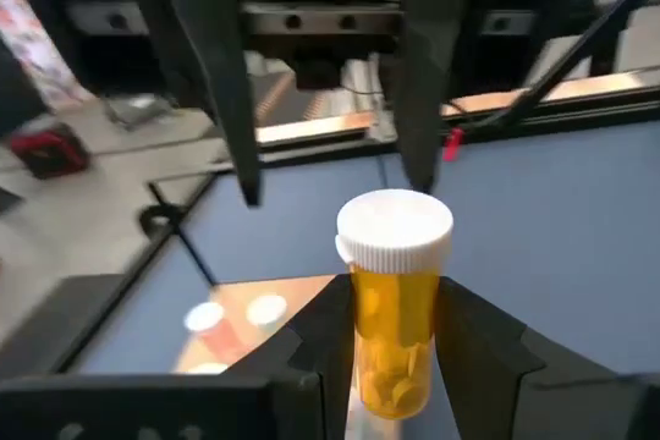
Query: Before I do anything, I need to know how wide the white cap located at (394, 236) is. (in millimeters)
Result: ~25 mm.
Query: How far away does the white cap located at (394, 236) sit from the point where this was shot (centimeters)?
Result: ~8.4 cm.
